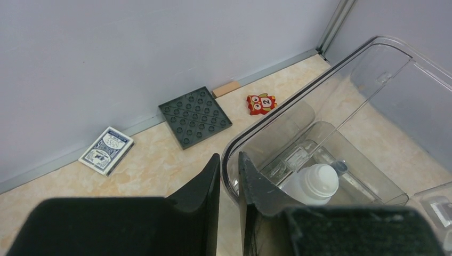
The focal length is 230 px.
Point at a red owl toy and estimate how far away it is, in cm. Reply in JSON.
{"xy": [263, 102], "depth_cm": 57.4}
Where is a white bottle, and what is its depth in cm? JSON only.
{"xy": [311, 186], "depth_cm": 22.9}
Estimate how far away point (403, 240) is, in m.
0.030
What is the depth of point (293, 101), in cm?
18.5
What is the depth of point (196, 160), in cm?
49.6
